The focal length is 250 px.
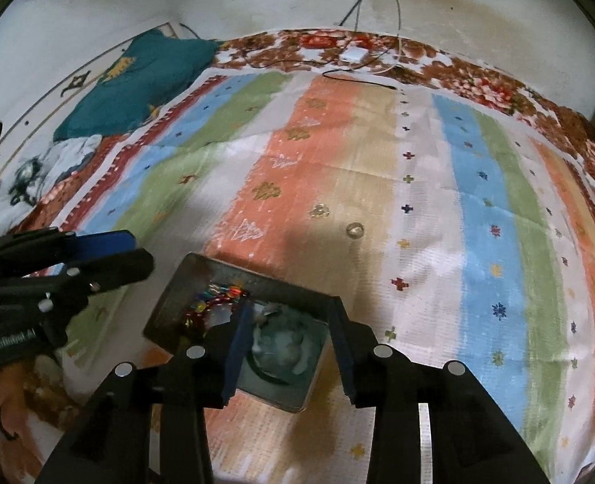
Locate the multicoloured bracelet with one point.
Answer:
(213, 300)

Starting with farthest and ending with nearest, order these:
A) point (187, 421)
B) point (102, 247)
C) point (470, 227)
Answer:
point (470, 227)
point (102, 247)
point (187, 421)

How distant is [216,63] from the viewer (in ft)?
2.286

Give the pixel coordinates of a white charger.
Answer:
(353, 54)

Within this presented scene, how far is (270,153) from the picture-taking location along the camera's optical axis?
383mm

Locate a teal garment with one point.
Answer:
(140,90)

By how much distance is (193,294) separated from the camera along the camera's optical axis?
0.228 m

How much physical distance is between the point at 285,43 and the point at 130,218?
84.3 centimetres

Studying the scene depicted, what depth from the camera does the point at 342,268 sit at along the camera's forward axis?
265 millimetres

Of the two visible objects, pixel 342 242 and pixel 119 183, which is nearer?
pixel 342 242

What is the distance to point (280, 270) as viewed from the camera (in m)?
0.268

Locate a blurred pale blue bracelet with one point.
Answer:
(286,345)

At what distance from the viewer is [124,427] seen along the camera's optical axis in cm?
3.9

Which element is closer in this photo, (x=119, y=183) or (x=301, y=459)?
(x=301, y=459)

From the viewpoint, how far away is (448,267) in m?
0.251

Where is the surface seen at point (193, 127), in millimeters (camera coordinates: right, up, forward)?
(-227, 252, 468)

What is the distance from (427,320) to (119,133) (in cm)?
77.0

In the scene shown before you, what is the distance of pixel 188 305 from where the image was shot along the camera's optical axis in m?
0.222

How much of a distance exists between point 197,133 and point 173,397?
0.510 m

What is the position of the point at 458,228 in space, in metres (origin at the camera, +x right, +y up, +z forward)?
(0.211, 0.019, 0.278)

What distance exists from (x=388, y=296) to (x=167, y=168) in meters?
0.397
